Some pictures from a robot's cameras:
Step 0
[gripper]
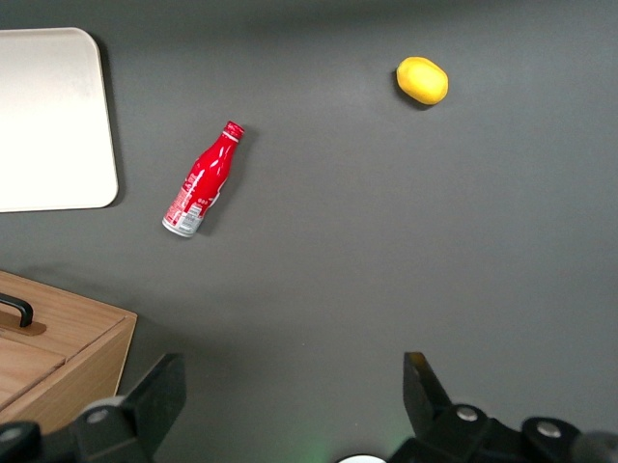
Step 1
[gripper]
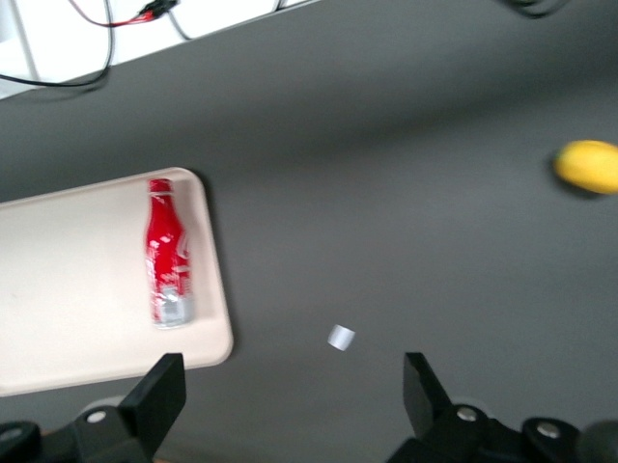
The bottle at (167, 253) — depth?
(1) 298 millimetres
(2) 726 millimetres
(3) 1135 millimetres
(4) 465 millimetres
4

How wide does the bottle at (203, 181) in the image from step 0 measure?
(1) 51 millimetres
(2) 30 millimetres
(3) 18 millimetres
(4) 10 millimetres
1

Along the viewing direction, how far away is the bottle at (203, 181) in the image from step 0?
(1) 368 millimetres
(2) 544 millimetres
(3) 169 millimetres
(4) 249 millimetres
2

